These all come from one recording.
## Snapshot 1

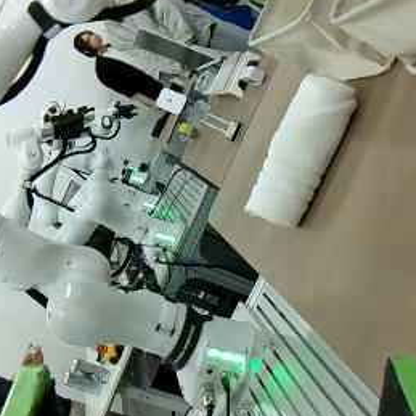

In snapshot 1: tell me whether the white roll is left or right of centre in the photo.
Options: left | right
right
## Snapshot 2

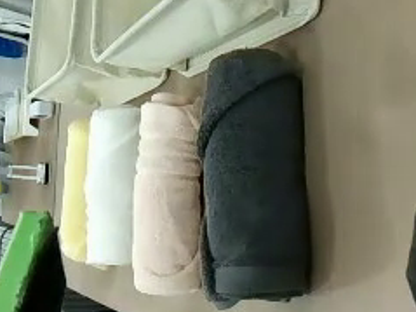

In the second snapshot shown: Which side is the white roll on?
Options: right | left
left
